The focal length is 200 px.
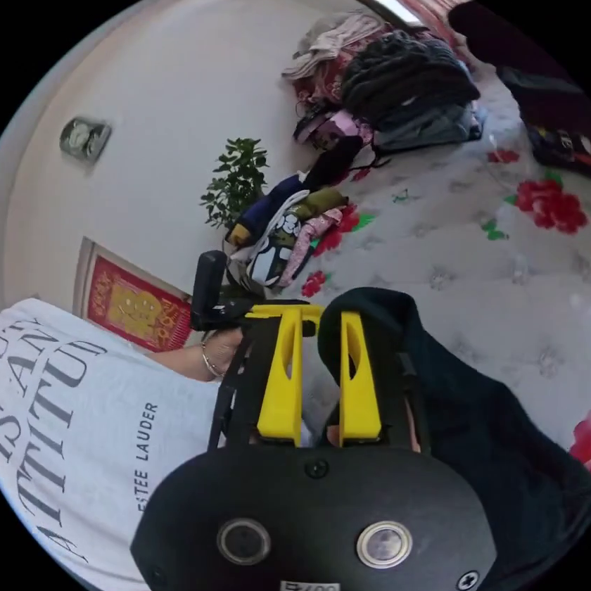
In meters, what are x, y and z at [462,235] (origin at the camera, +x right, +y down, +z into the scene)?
(0.303, -0.120, 0.277)

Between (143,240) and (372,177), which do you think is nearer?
(372,177)

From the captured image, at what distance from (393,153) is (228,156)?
80.2cm

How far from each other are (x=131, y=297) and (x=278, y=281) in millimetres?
1833

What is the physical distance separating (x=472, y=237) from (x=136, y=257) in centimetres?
186.3

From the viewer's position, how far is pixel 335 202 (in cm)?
61.9

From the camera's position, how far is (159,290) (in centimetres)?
167.4

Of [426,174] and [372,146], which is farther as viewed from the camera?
[372,146]

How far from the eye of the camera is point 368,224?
50.6 cm

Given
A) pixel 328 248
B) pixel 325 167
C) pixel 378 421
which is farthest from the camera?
pixel 325 167

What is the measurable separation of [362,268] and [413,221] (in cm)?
16.5

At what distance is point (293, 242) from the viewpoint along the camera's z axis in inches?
24.55

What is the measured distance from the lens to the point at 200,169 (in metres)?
1.11

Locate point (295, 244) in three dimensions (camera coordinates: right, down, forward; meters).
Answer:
(-0.002, -0.164, 0.629)

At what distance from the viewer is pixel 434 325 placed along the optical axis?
252 mm

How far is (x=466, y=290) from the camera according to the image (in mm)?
235

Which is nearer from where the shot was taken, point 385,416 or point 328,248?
point 385,416

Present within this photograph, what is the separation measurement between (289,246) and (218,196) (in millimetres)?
589

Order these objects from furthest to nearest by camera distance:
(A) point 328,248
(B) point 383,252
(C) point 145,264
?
(C) point 145,264
(A) point 328,248
(B) point 383,252

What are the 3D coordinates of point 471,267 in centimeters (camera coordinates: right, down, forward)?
(28.1, -5.3, 24.1)

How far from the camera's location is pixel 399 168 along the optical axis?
1.739 ft

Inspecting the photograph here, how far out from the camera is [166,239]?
4.190 ft

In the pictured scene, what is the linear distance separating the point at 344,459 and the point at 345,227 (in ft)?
2.04
